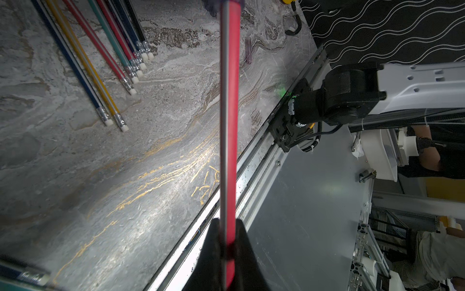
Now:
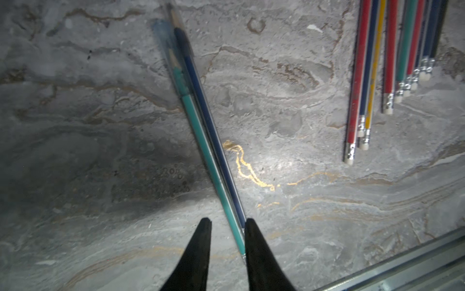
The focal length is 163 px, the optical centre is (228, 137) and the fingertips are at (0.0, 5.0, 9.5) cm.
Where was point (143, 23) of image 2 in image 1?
out of view
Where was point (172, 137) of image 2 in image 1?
out of view
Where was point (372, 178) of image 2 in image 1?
[159, 144]
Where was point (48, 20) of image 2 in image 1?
out of view
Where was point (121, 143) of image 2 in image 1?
out of view
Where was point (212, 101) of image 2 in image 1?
out of view
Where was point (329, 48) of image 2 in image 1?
[25, 66]
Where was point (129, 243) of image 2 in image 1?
out of view
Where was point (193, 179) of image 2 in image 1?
out of view
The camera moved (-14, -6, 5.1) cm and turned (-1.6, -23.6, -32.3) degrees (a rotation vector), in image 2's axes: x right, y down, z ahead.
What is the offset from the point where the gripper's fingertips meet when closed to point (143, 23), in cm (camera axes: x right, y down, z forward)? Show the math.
In image 1: out of view, so can't triangulate
Estimated depth: about 11.0 cm
Right of the camera: about -5.8 cm
Down from the camera: about -7.2 cm
Offset = (right, down, depth) - fingertips = (-5.8, -7.2, 11.0) - (0.0, 5.0, 9.5) = (-5.8, -12.2, 1.5) cm
Is that point where the fingertips would close? no
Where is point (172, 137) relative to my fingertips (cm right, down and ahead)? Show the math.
In image 1: out of view, so can't triangulate
Estimated depth: about 12.3 cm
Right of the camera = (x - centre x) * depth / focal length = (172 - 228) * 12.3 / 163 = -4.2 cm
Down from the camera = (y - centre y) * depth / focal length = (137 - 137) * 12.3 / 163 = 0.0 cm
Offset = (right, down, depth) - fingertips = (-4.2, 0.0, 12.3) - (0.0, 5.0, 9.5) = (-4.2, -5.0, 2.8) cm
Is that point where the fingertips would close? no
